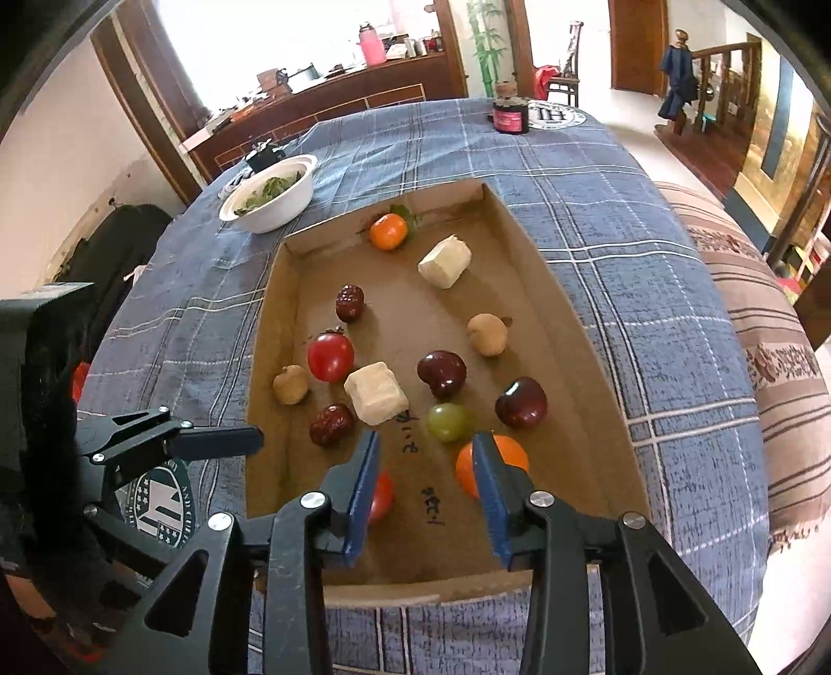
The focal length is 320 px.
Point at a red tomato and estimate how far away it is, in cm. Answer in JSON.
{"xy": [330, 354], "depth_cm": 20.5}
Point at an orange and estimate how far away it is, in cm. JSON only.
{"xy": [388, 230], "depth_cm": 26.5}
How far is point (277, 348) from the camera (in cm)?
23.6
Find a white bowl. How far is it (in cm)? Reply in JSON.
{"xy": [269, 216], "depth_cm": 33.4}
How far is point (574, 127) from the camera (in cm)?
37.2
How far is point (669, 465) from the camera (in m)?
0.14
